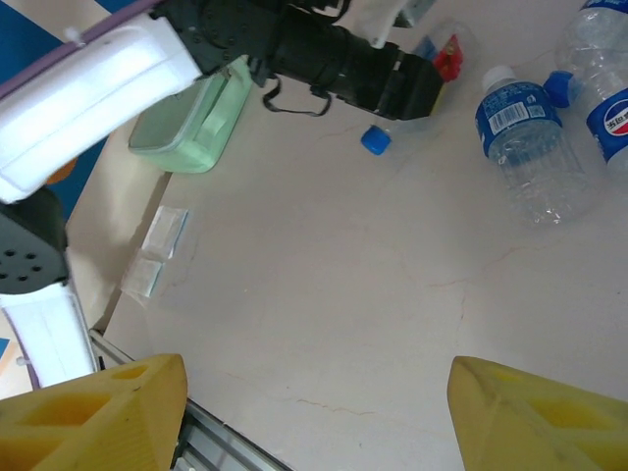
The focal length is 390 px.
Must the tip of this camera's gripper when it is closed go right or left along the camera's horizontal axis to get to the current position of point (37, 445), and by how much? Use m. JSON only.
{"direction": "left", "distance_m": 0.044}

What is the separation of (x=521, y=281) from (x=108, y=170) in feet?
2.539

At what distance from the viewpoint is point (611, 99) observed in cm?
28.8

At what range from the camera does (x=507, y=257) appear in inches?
13.56

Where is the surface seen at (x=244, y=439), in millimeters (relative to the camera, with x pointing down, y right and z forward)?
(241, -80, 453)

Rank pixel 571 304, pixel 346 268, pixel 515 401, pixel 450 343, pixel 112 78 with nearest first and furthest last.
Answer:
1. pixel 515 401
2. pixel 112 78
3. pixel 571 304
4. pixel 450 343
5. pixel 346 268

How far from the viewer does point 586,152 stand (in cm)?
33.5

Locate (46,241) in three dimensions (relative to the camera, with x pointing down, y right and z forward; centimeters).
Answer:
(0.5, -21.5, 30.9)

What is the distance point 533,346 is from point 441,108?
0.281 metres

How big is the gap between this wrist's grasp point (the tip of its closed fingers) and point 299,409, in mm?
361

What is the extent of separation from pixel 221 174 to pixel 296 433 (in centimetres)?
46.0

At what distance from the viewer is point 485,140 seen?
0.349m

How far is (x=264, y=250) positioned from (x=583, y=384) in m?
0.390

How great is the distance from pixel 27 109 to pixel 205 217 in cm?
42.0

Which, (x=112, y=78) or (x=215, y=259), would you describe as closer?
(x=112, y=78)

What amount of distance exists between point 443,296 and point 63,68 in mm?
361

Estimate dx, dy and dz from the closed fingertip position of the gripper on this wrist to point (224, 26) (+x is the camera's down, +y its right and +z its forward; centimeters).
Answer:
(-18.8, -6.6, 18.8)

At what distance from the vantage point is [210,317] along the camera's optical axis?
57.0 cm

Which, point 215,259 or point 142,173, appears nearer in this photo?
point 215,259

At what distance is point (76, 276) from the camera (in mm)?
761

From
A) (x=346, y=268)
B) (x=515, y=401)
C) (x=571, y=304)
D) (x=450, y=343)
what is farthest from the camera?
(x=346, y=268)

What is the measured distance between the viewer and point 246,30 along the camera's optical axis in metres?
0.292

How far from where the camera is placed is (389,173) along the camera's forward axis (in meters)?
0.464

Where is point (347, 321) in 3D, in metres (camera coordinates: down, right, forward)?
(0.094, 0.039, 0.423)

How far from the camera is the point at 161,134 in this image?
71.1cm

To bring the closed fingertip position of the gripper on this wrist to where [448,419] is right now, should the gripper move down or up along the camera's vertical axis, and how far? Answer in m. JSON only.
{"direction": "down", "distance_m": 0.123}

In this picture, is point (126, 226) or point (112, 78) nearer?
point (112, 78)
